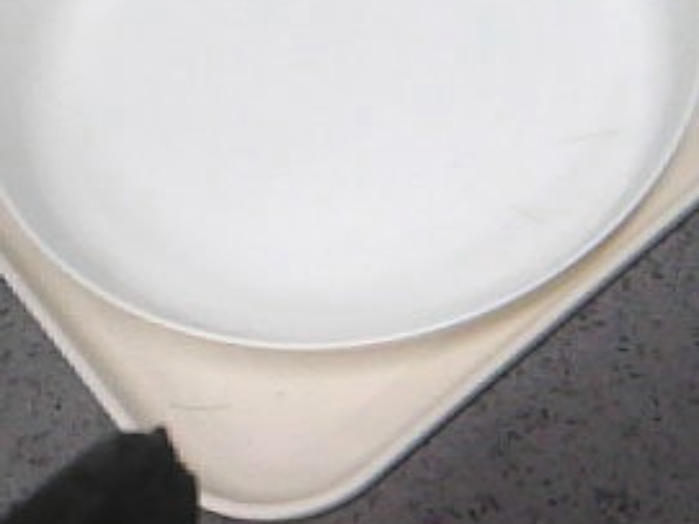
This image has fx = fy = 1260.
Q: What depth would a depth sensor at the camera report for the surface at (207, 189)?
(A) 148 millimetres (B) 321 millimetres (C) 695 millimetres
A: B
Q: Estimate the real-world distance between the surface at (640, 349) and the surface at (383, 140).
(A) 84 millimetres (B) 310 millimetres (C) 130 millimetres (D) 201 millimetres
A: A
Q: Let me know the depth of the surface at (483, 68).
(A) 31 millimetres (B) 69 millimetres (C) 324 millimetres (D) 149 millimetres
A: C
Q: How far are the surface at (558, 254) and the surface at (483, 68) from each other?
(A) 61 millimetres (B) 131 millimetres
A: A
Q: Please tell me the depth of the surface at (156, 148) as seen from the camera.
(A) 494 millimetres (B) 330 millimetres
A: B
